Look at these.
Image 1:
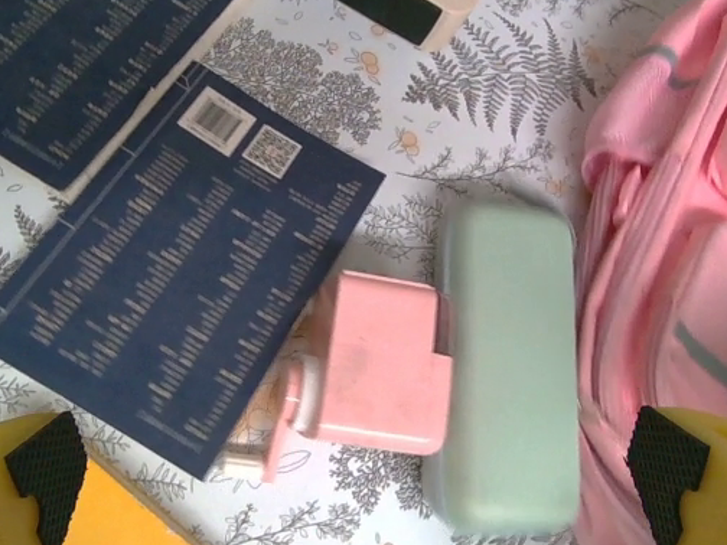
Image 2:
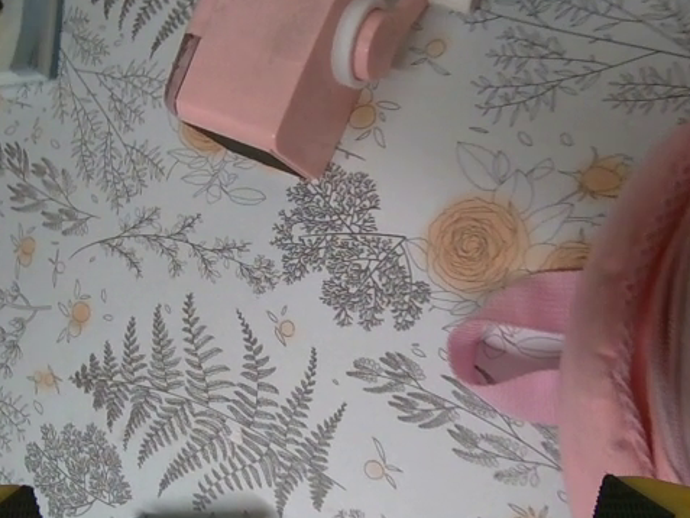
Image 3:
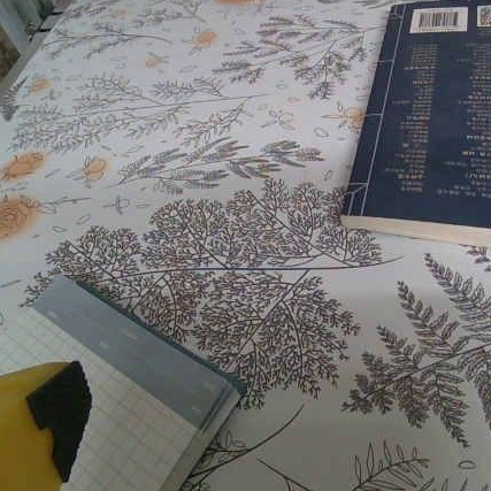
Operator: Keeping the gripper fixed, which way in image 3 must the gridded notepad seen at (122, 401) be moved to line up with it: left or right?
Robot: Right
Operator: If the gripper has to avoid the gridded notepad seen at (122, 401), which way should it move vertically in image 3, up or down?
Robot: Up
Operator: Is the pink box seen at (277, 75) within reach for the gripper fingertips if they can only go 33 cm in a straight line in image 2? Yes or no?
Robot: Yes
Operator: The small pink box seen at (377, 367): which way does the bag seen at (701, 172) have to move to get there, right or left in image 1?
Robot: Left
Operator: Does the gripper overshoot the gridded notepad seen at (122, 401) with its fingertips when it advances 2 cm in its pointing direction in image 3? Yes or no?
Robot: No
